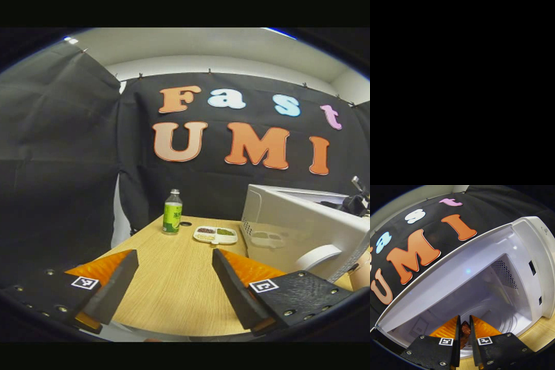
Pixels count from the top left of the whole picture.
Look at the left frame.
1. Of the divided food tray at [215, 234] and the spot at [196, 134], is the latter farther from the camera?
yes
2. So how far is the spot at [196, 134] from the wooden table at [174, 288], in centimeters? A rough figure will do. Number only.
85
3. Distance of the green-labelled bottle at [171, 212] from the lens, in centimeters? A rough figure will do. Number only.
54
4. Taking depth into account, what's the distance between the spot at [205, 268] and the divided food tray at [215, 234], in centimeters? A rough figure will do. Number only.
24
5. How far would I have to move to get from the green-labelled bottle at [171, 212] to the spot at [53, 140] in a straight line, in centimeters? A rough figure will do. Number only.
63
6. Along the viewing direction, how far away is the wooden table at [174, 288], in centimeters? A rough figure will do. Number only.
27
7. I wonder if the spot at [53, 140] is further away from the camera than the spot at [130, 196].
no
